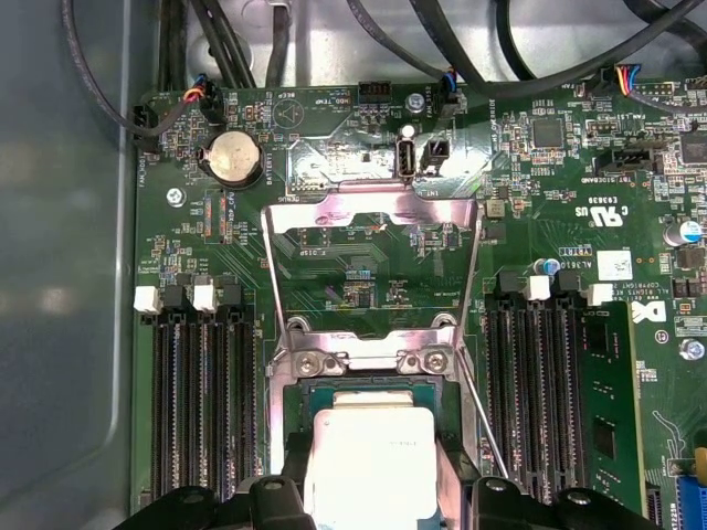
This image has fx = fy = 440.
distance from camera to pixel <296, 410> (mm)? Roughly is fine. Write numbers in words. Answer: One hundred sixty millimetres
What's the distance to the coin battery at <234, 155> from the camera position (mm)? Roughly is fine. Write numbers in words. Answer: One hundred sixty-six millimetres
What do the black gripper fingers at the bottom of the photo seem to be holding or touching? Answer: A pale, square-shaped processor chip
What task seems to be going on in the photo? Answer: Installing or removing a computer processor
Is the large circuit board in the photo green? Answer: Yes, it is.
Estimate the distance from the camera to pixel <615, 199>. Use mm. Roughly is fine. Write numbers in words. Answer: One hundred sixty-nine millimetres
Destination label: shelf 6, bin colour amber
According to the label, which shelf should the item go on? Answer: The item should go on shelf 6.
